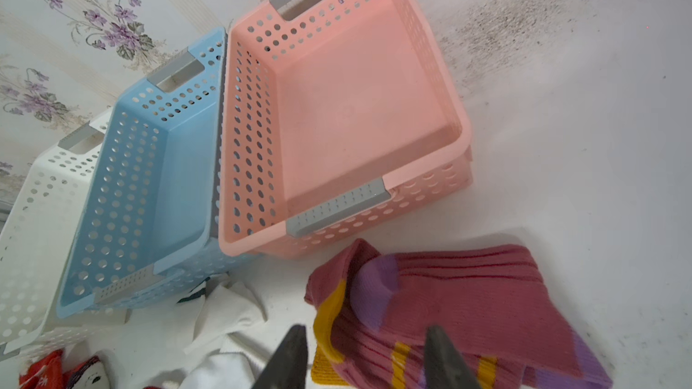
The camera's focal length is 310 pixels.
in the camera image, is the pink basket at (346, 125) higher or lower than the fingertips Higher.
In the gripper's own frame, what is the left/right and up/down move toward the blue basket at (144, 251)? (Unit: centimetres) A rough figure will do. Left 29 cm; down 19 cm.
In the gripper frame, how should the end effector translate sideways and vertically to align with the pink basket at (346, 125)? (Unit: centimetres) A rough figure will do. Left 2 cm; down 3 cm.
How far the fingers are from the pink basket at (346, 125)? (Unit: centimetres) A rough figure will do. 27 cm.
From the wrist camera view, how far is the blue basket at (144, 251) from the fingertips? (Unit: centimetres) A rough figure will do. 42 cm.
